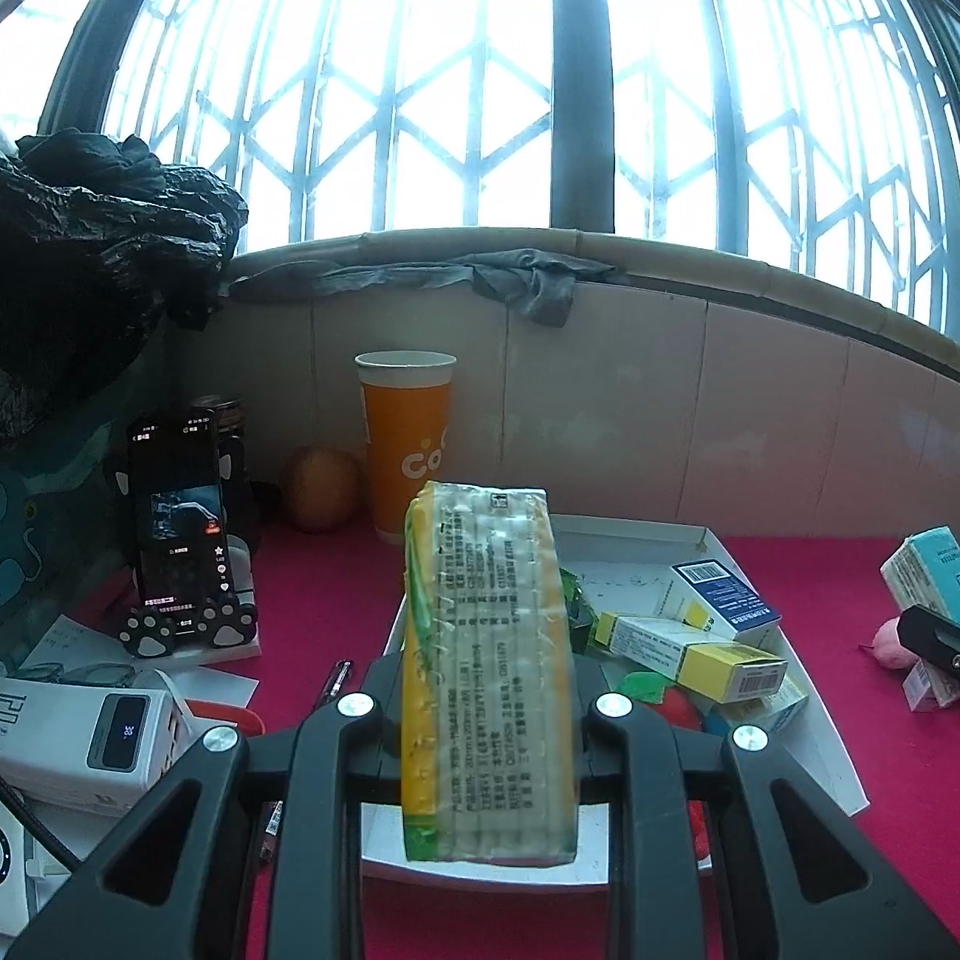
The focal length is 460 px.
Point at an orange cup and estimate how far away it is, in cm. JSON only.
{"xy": [409, 444], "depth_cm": 37.0}
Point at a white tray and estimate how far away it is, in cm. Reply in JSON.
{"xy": [828, 754], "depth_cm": 16.8}
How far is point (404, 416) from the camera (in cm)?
35.8
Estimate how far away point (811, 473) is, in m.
0.433
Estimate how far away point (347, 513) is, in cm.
41.9
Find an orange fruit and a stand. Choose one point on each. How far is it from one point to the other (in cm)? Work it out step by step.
Orange fruit: at (320, 488), depth ≈ 39.5 cm
Stand: at (229, 622), depth ≈ 25.4 cm
Gap in the image plane ≈ 9.1 cm
Depth gap = 39.5 − 25.4 = 14.1 cm
Total distance = √(gap in the image plane² + depth gap²) = √(9.1² + 14.1²) = 16.8 cm
